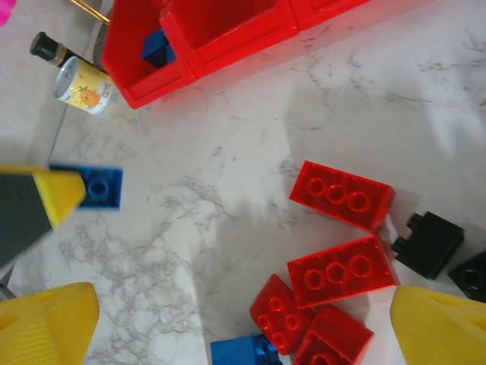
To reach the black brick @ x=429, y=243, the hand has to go right.
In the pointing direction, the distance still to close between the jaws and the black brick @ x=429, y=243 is 0.060 metres.
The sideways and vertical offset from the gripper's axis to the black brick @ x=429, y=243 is 0.097 metres to the right and 0.021 metres down.
